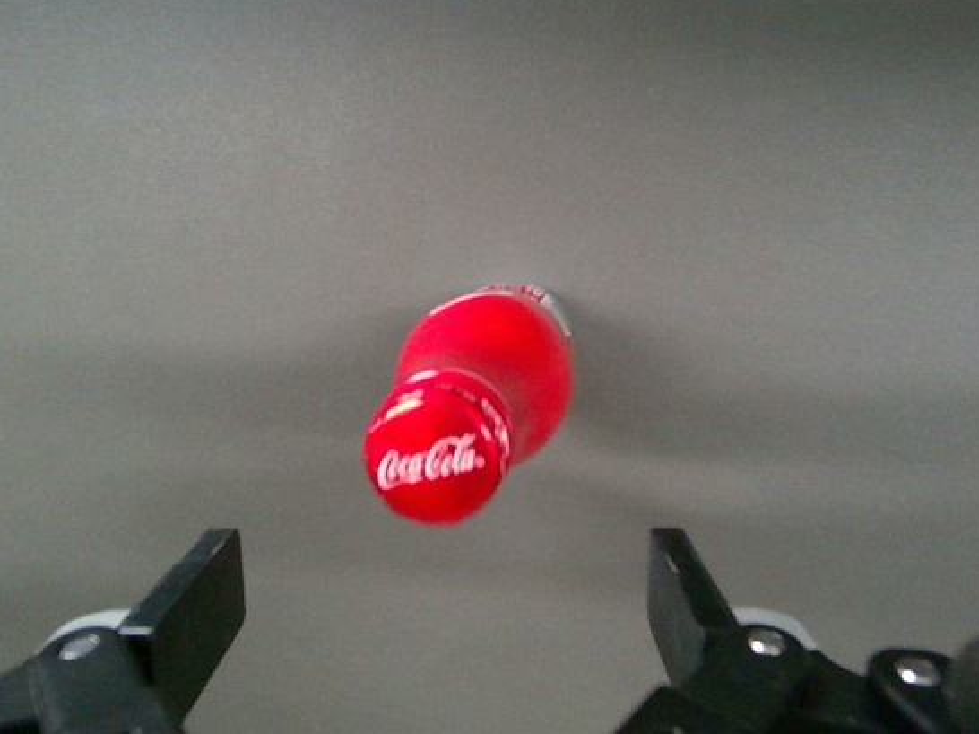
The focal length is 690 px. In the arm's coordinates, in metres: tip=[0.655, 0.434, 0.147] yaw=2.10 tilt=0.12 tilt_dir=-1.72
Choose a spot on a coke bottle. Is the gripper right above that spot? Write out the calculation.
Coke bottle: at (477, 402)
Where the gripper would land: (495, 405)
Offset right in the image ≈ 0.011 m, after correcting for the viewing angle (in raw pixels, the point is left of the landing spot)
Offset up in the image ≈ 0.035 m
Image right, in the arm's axes = (cos(yaw), sin(yaw)) = (cos(2.10), sin(2.10)) = (-0.505, 0.863)
Image up, in the arm's axes = (-sin(yaw), cos(yaw)) = (-0.863, -0.505)
Move = offset right × image right + offset up × image up = 0.011 × (-0.505, 0.863) + 0.035 × (-0.863, -0.505) = (-0.036, -0.008) m
New position = tip + move = (0.655, 0.434) + (-0.036, -0.008) = (0.619, 0.426) m
Distance to move = √((-0.036)² + (-0.008)²) = 0.037 m
Lined up (within 0.02 m)? 0.037 ≥ 0.02, so no
